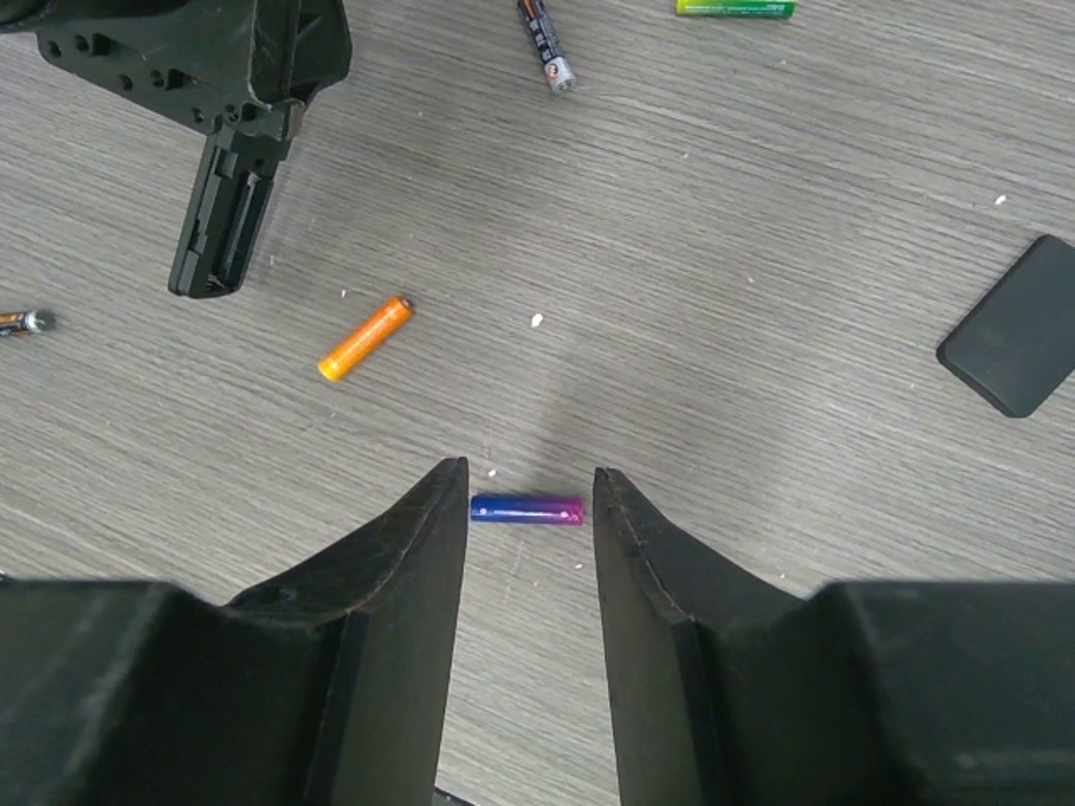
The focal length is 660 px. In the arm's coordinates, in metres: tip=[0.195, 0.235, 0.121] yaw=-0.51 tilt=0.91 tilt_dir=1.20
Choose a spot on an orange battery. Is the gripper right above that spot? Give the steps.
Orange battery: pixel (372, 334)
Where the gripper would land: (579, 456)
Offset right in the picture ≈ -0.081 m
Offset up in the picture ≈ 0.046 m
Picture right, in the arm's axes = (cos(yaw), sin(yaw)) = (cos(-0.51), sin(-0.51)) = (0.873, -0.488)
Picture up, in the arm's axes = (-sin(yaw), cos(yaw)) = (0.488, 0.873)
Move = offset right · picture right + offset up · picture up = -0.081 · (0.873, -0.488) + 0.046 · (0.488, 0.873) = (-0.048, 0.080) m
Goal = tip + move = (0.195, 0.235) + (-0.048, 0.080) = (0.147, 0.315) m
Distance to move = √((-0.048)² + 0.080²) = 0.093 m
Lined up (within 0.02 m)? 0.093 ≥ 0.02, so no
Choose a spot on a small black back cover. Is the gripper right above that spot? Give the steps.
Small black back cover: pixel (1010, 351)
Where the gripper would land: (579, 456)
Offset right in the picture ≈ 0.152 m
Offset up in the picture ≈ 0.040 m
Picture right, in the arm's axes = (cos(yaw), sin(yaw)) = (cos(-0.51), sin(-0.51)) = (0.873, -0.488)
Picture up, in the arm's axes = (-sin(yaw), cos(yaw)) = (0.488, 0.873)
Move = offset right · picture right + offset up · picture up = 0.152 · (0.873, -0.488) + 0.040 · (0.488, 0.873) = (0.152, -0.039) m
Goal = tip + move = (0.195, 0.235) + (0.152, -0.039) = (0.347, 0.196) m
Distance to move = √(0.152² + (-0.039)²) = 0.157 m
Lined up (within 0.02 m)? 0.157 ≥ 0.02, so no
